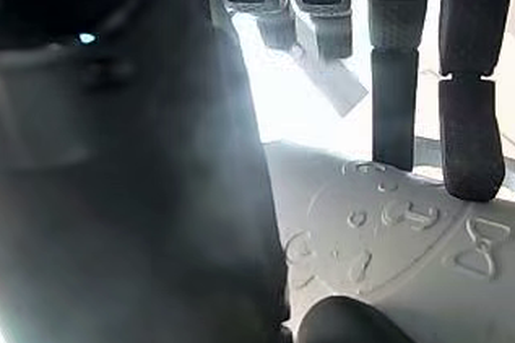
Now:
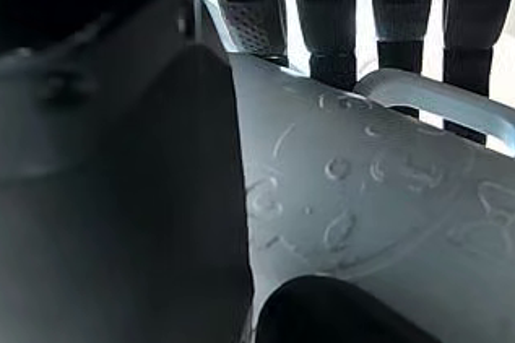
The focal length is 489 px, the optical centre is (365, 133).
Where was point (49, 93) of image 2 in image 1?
on the gripper
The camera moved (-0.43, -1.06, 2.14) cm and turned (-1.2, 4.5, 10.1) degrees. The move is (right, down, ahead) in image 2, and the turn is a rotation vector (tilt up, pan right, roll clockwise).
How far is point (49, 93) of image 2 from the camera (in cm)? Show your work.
In image 1: it moves with the camera, so can't triangulate
Depth ~ 4.2 cm
